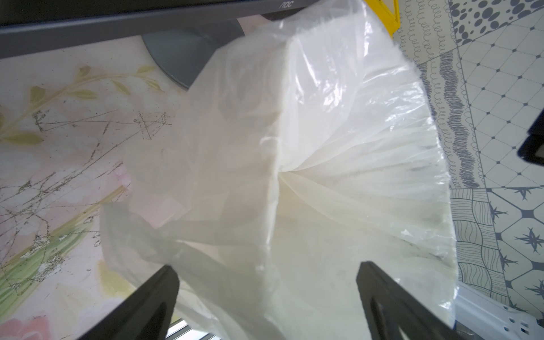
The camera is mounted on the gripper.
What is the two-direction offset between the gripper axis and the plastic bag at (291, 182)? 3.5 cm to the right, 6.2 cm down
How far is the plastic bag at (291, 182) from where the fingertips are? ~19.6 cm
